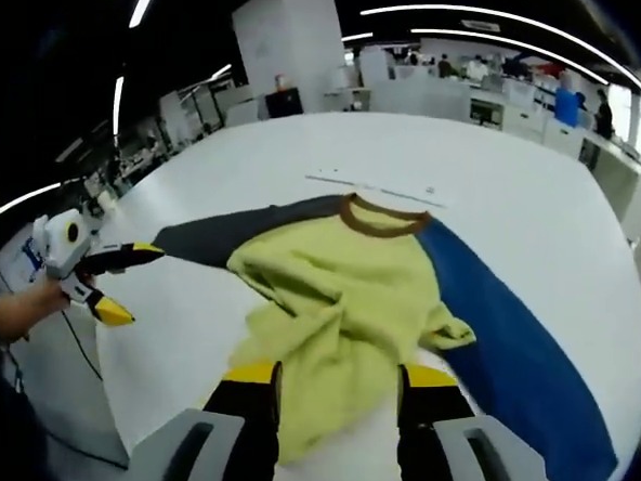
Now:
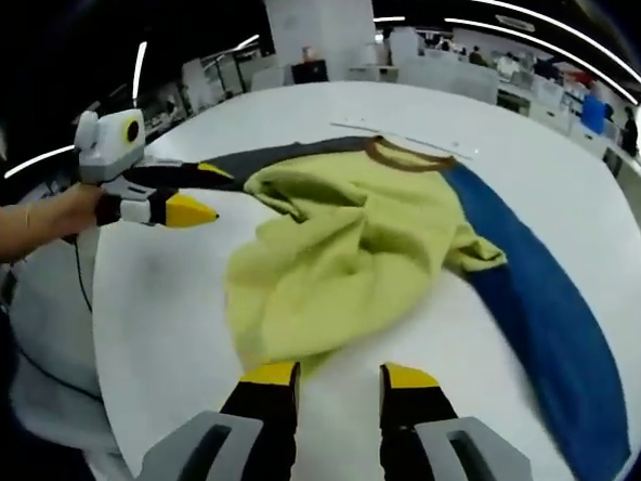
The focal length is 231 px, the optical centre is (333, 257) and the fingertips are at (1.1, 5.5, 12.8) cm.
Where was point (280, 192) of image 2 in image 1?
[263, 276]
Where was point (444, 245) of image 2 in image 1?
[415, 337]
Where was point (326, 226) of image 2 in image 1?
[308, 327]
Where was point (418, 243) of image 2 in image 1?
[390, 338]
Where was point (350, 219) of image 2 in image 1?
[328, 317]
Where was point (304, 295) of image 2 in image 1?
[296, 393]
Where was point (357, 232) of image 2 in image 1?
[335, 328]
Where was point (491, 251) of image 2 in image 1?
[461, 330]
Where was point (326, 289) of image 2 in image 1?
[313, 384]
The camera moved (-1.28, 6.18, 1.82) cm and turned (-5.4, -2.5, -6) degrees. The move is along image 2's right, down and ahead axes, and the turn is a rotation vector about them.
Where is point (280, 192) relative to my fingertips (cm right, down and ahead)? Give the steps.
Match in image 1: (263, 276)
Lens distortion: too large to triangulate
Depth by eye ≈ 24.4 cm
Right of the camera ≈ -5.8 cm
Down from the camera ≈ -7.2 cm
Offset = (right, down, depth) - fingertips = (-5.8, -7.2, 24.4) - (1.1, 5.5, 12.8) = (-6.9, -12.7, 11.6) cm
Would closing now pinch that exact spot? no
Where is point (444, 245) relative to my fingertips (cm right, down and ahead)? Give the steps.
Match in image 1: (415, 337)
Lens distortion: too large to triangulate
Depth by eye ≈ 14.4 cm
Right of the camera ≈ 7.5 cm
Down from the camera ≈ -0.8 cm
Offset = (right, down, depth) - fingertips = (7.5, -0.8, 14.4) - (1.1, 5.5, 12.8) = (6.4, -6.3, 1.6) cm
Would closing now pinch that exact spot? no
